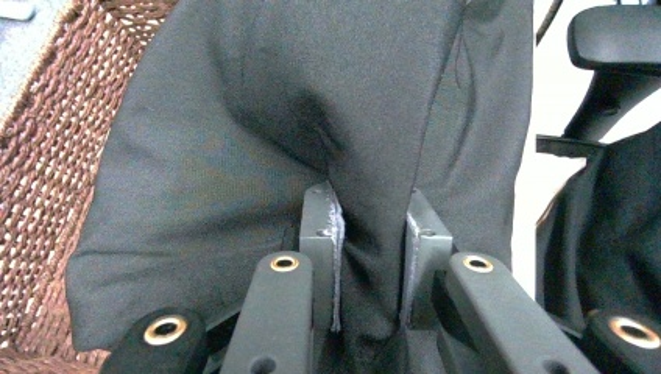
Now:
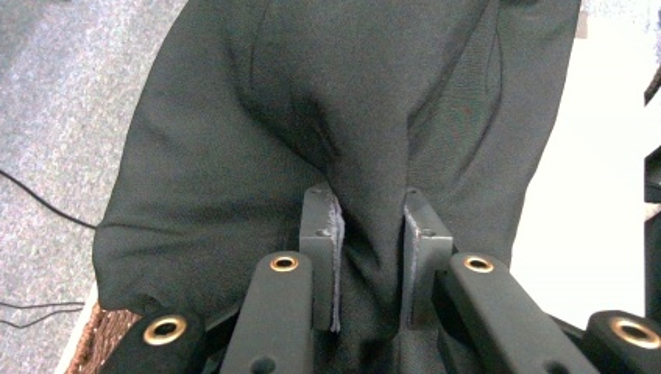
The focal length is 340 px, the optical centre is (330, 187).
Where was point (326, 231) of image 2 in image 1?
moved
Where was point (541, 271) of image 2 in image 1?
hidden
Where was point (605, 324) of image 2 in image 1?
on the gripper
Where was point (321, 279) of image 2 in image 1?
moved
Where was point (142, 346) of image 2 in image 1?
on the gripper
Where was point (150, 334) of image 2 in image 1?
on the gripper
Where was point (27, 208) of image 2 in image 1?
out of view
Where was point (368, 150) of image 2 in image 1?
moved
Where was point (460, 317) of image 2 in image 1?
on the gripper
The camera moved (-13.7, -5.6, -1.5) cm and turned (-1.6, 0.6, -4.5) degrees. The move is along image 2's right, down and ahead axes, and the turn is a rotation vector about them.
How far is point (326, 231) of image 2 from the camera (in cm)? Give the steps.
Match in image 1: it moved, so can't triangulate
Estimated depth ~ 7.8 cm
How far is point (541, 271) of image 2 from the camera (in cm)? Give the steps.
Match in image 1: hidden, so can't triangulate
Estimated depth ~ 37.3 cm
